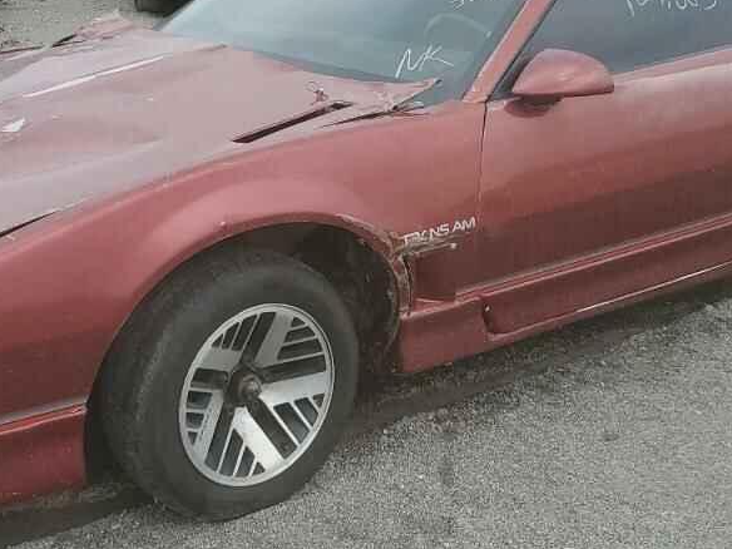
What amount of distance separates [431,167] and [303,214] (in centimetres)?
45

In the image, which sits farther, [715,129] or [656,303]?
[656,303]

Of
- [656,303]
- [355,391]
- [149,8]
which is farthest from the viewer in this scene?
[149,8]

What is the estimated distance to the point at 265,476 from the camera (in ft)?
10.1

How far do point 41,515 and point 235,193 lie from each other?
99 cm

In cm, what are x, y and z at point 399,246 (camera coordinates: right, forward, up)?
(9, 315, 8)

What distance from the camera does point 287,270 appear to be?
295 centimetres

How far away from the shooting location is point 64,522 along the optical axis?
3.02m

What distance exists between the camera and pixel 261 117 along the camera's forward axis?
3.17 meters

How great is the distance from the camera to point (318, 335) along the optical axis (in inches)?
121

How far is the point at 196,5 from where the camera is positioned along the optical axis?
4322mm

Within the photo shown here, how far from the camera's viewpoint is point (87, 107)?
328cm

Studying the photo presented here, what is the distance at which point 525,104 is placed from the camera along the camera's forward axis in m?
3.39

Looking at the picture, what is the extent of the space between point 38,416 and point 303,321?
28.1 inches

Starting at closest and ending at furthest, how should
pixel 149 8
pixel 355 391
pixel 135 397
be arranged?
pixel 135 397 → pixel 355 391 → pixel 149 8

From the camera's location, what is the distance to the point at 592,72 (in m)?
3.33

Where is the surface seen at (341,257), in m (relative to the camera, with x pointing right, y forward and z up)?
(-0.07, 3.26, 0.05)

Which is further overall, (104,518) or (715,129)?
(715,129)

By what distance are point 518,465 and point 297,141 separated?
1121mm

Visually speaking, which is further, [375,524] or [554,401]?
[554,401]

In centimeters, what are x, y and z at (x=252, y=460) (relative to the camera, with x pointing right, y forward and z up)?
(-29, 306, -48)

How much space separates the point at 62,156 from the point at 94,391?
61 cm

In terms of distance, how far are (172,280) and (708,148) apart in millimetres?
1923
